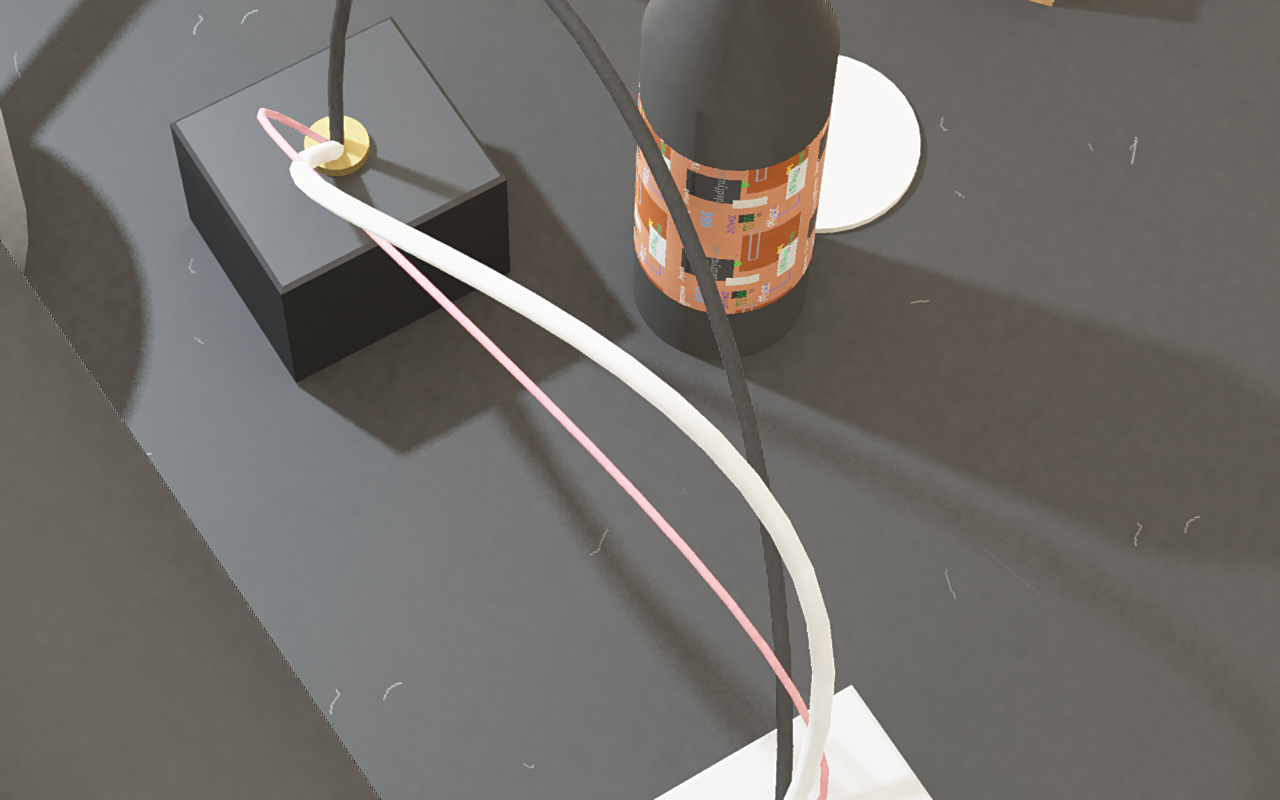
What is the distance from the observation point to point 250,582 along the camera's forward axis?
4.055 feet

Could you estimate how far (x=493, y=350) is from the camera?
108.6 cm

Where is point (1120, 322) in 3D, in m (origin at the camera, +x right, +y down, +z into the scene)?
(0.208, -0.034, 1.303)

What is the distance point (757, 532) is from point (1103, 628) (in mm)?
147

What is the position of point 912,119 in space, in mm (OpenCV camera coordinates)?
(122, -125, 1345)

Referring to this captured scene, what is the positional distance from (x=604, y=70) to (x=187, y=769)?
477 mm

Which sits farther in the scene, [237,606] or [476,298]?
[476,298]

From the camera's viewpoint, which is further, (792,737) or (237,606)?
(792,737)

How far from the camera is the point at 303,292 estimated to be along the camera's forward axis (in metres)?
1.22

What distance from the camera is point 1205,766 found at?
3.957ft

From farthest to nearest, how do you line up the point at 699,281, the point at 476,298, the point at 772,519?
the point at 476,298 → the point at 699,281 → the point at 772,519

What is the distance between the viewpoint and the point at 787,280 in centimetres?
125.0

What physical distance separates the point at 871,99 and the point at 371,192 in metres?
0.25

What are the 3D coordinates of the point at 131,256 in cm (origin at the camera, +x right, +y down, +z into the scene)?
(-22.1, -6.2, 130.9)

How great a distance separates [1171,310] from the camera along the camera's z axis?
1306mm

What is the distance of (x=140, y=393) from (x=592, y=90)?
0.25m

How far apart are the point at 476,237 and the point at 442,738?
0.21m

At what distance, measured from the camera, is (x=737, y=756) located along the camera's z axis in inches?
45.02

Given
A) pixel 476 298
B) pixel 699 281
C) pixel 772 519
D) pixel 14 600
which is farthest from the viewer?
pixel 476 298

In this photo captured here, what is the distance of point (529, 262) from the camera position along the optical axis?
4.301 feet

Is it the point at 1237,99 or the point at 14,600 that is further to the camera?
the point at 1237,99

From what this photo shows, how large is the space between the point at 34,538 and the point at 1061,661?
0.68 m

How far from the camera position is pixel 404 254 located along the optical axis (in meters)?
1.24
